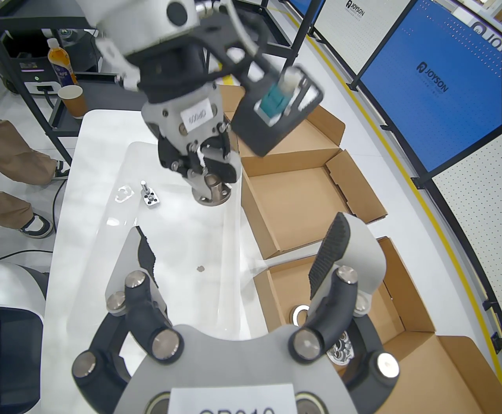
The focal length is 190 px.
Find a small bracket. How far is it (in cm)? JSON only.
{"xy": [150, 198], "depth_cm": 36.3}
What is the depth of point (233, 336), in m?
0.302
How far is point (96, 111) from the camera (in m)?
0.431
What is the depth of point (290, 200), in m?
0.478
